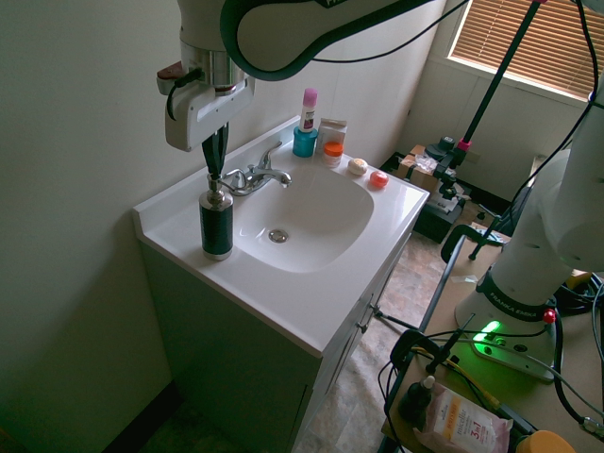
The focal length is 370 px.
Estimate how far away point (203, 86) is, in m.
0.51
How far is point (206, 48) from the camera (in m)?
0.48
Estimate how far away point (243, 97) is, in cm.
61.4
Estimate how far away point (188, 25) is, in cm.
46.9
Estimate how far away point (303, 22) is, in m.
0.38
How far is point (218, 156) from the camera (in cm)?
62.4
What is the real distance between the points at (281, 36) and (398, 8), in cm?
12.2
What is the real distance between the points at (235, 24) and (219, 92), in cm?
15.8
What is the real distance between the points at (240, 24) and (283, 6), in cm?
4.7
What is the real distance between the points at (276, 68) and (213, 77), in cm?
13.6
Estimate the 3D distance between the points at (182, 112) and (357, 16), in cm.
24.5
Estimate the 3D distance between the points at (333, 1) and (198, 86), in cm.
22.5
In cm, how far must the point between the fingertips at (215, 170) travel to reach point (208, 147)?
5.8
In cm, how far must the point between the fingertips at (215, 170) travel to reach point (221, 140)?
6.6
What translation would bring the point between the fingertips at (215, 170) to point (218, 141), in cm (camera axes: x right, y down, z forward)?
1.7, -3.9, -5.3
